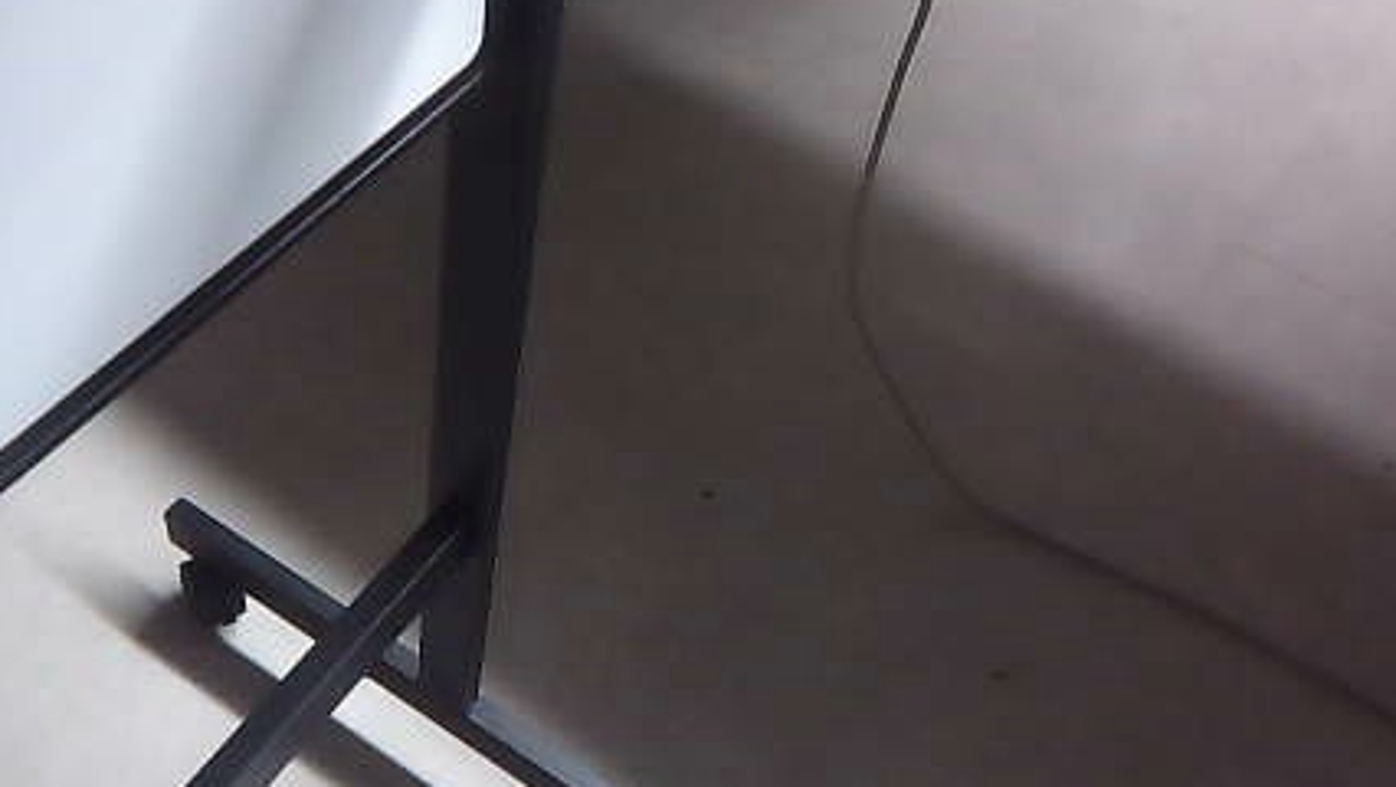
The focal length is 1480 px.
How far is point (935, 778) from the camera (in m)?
1.156
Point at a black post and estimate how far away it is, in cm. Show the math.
Pixel: (499, 126)
Endpoints: (449, 179), (537, 189)
Apparent size = sqrt((537 - 449)^2 + (189 - 179)^2) = 89 px
True size ≈ 4.0 cm
Distance = focal length * true size / apparent size = 1480 * 4.0 / 89 = 66.5 cm
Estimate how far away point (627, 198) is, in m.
1.539
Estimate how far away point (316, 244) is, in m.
1.475
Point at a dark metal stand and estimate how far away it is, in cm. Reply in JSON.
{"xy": [440, 575], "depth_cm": 87.2}
